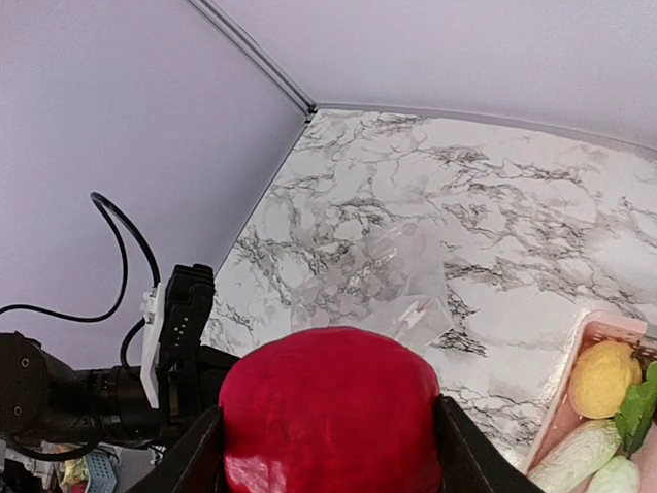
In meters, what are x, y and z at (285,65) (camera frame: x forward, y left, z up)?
(0.728, 0.096, 0.407)

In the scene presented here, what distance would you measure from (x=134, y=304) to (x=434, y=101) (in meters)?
0.728

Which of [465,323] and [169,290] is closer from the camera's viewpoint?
[169,290]

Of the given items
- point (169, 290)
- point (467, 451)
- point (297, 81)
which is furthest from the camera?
point (297, 81)

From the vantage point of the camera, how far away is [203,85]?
0.668m

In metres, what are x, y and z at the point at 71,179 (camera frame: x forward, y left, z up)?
(0.539, 0.480, 0.124)

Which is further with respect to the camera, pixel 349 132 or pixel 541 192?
pixel 349 132

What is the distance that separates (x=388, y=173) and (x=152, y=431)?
50.2 centimetres

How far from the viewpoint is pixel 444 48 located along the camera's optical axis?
1.466 ft

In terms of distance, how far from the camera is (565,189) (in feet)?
1.274

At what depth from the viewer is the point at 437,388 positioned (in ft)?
0.309

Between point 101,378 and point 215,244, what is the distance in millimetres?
595

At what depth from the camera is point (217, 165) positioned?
0.741 metres

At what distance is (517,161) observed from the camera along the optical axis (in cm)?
44.7

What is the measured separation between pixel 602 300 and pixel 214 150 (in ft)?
2.435

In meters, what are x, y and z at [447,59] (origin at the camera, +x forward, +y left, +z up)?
(0.462, -0.179, 0.278)

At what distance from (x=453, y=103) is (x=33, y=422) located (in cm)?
65.7

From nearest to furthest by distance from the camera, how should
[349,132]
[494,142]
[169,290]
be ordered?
[169,290] < [494,142] < [349,132]

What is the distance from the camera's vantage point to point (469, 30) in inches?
15.14

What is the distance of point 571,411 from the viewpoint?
0.287 meters

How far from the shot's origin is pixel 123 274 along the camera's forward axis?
2.073 ft

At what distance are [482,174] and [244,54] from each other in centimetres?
57.1

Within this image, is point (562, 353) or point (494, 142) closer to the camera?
point (562, 353)
